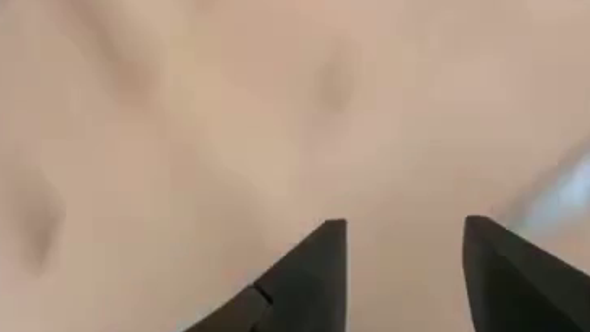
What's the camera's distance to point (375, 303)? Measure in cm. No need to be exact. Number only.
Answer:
25
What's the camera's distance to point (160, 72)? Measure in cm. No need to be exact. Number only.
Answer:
28
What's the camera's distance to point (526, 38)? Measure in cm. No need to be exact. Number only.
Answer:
23
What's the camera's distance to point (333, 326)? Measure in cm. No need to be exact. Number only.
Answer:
8
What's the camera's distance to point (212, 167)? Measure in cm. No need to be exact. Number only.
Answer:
27
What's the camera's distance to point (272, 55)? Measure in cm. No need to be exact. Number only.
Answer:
27
